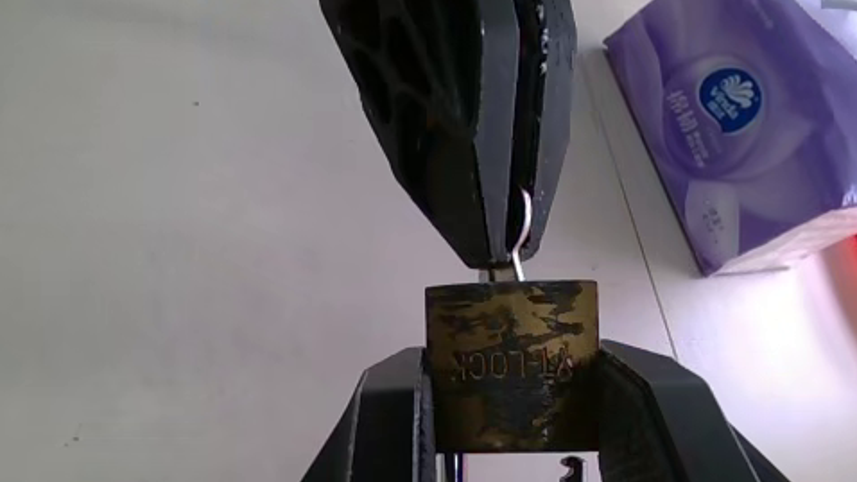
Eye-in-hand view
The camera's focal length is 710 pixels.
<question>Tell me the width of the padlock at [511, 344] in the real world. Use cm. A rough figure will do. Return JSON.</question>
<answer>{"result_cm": 2}</answer>
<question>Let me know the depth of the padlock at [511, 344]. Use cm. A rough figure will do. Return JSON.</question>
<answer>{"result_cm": 9}</answer>
